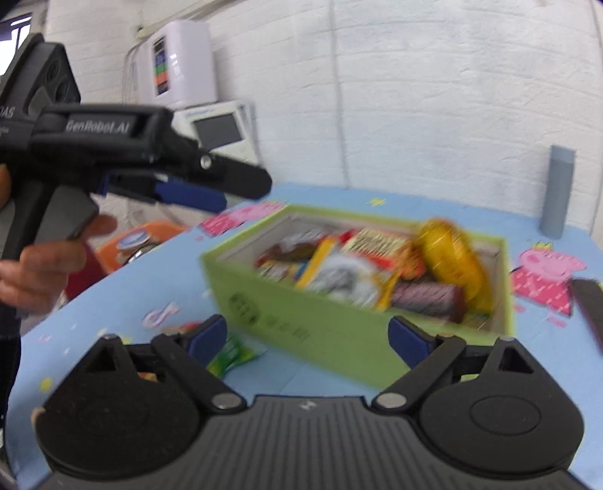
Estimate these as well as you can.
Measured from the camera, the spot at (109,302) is 36 cm away.
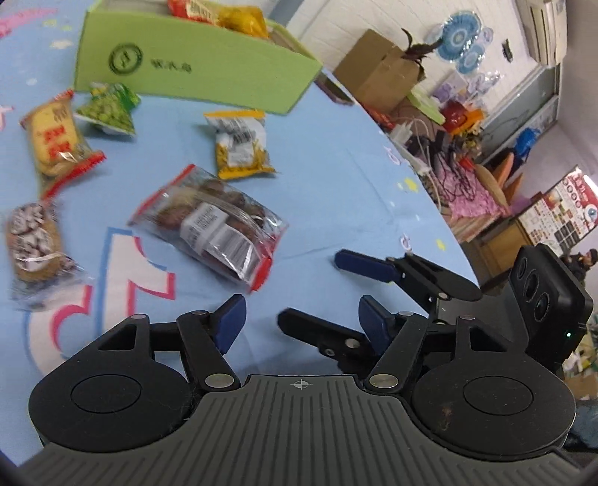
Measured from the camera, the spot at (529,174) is 247 cm away.
